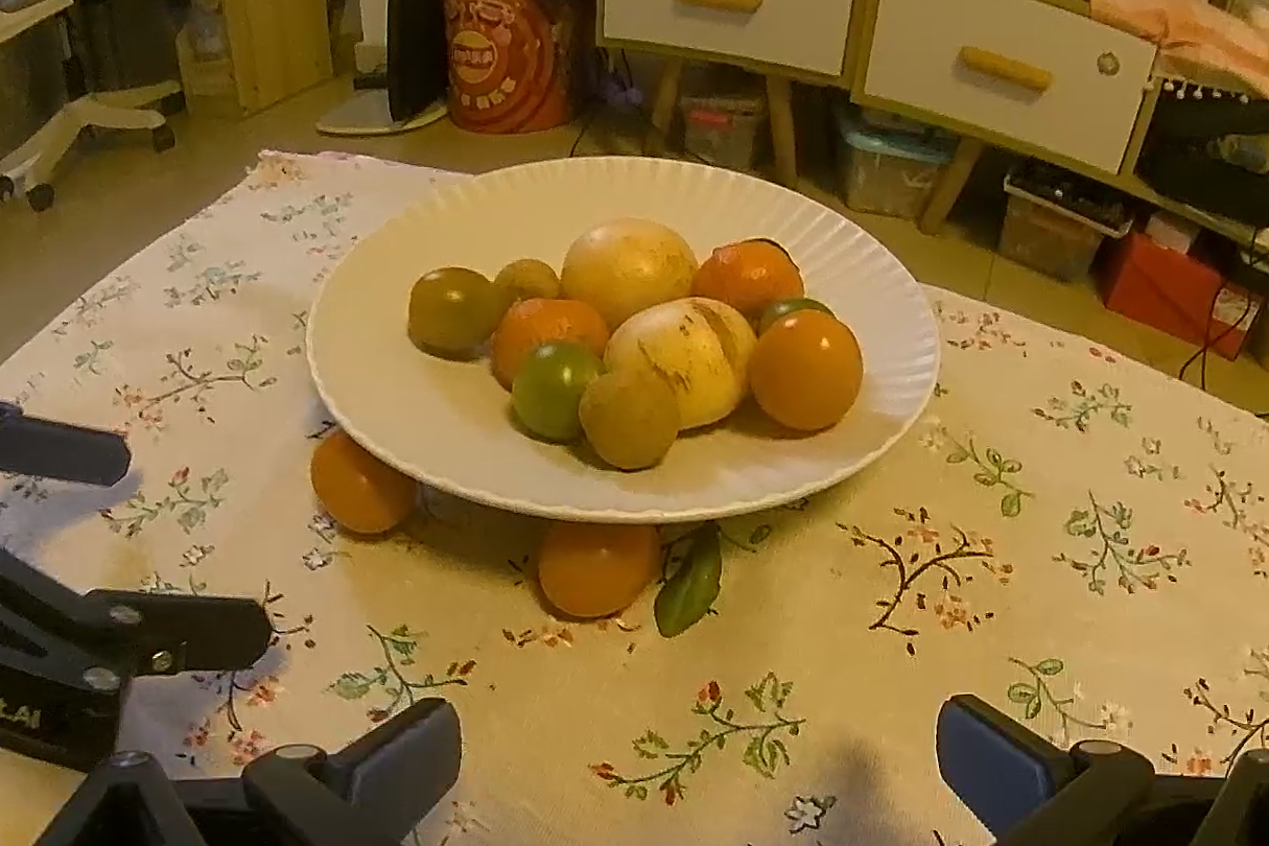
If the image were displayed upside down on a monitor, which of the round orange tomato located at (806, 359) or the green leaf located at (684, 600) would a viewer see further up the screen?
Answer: the green leaf
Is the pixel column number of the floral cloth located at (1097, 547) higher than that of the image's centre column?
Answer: yes
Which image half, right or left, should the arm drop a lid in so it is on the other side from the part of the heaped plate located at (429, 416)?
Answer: right
